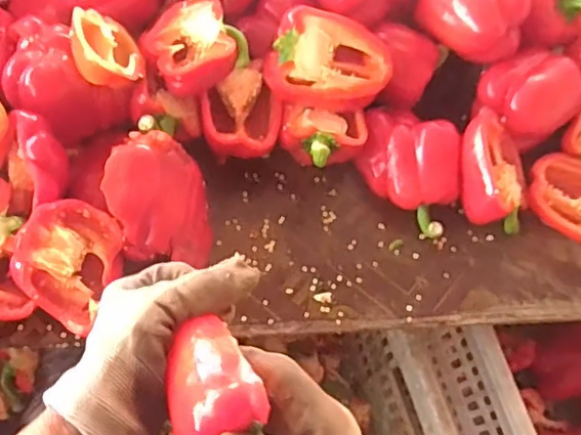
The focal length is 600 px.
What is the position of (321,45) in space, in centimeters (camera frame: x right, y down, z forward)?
(2.5, -15.6, 57.0)

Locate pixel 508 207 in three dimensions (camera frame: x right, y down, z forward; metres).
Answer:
(0.191, -0.008, 0.572)

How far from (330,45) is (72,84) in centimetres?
24.1

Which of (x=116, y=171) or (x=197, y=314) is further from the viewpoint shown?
(x=116, y=171)

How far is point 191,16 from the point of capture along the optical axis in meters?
0.563

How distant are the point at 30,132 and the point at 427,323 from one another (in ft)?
1.299

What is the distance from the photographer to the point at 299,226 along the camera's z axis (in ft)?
1.950

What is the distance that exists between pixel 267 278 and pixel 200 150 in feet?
0.488

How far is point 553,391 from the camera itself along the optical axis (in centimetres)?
87.0

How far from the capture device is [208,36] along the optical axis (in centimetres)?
55.8

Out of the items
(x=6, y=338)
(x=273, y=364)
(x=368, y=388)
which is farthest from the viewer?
(x=368, y=388)

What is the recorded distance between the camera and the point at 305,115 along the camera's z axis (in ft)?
1.956

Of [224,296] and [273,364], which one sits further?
[224,296]

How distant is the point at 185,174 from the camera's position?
54.0 centimetres

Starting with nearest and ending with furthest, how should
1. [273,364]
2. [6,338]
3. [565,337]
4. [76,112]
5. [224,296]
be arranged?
[273,364] → [224,296] → [6,338] → [76,112] → [565,337]

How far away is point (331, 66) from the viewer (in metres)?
0.579

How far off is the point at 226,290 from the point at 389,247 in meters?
0.281

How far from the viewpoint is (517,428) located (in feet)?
1.972

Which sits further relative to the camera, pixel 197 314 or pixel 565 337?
pixel 565 337

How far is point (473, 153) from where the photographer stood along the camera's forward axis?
0.582m

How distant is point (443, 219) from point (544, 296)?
11.4 centimetres

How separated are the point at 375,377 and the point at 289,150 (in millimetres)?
301

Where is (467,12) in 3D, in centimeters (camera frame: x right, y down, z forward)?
(15.9, -18.7, 59.9)
